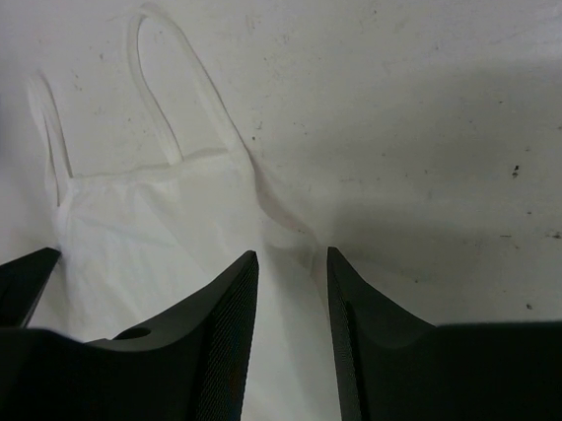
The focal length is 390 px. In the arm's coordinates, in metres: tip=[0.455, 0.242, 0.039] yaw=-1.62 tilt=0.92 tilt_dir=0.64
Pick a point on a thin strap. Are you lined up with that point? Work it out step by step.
Thin strap: at (44, 114)
Where the gripper would land, going straight down: (315, 248)
Error right in the picture ≈ -0.265 m
Error up in the picture ≈ 0.061 m
Picture right, in the arm's axes = (cos(yaw), sin(yaw)) = (cos(-1.62), sin(-1.62)) = (-0.049, -0.999)
Picture up, in the arm's axes = (-sin(yaw), cos(yaw)) = (0.999, -0.049)
Move = error right × picture right + error up × picture up = -0.265 × (-0.049, -0.999) + 0.061 × (0.999, -0.049) = (0.074, 0.262) m
Target = tip + move = (0.455, 0.242) + (0.074, 0.262) = (0.529, 0.504) m
Length of the move = √(0.074² + 0.262²) = 0.272 m
Lined up (within 0.02 m)? 0.272 ≥ 0.02, so no
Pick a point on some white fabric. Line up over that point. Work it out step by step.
White fabric: at (146, 236)
Where the gripper would land, going straight down: (315, 248)
Error right in the picture ≈ -0.135 m
Error up in the picture ≈ -0.019 m (measured in the arm's xy plane; from this camera angle, the point appears above the landing spot)
Picture right, in the arm's axes = (cos(yaw), sin(yaw)) = (cos(-1.62), sin(-1.62)) = (-0.049, -0.999)
Picture up, in the arm's axes = (-sin(yaw), cos(yaw)) = (0.999, -0.049)
Move = error right × picture right + error up × picture up = -0.135 × (-0.049, -0.999) + (-0.019) × (0.999, -0.049) = (-0.012, 0.136) m
Target = tip + move = (0.455, 0.242) + (-0.012, 0.136) = (0.443, 0.378) m
Length of the move = √((-0.012)² + 0.136²) = 0.137 m
Lined up to begin with (within 0.02 m)? 0.137 ≥ 0.02, so no
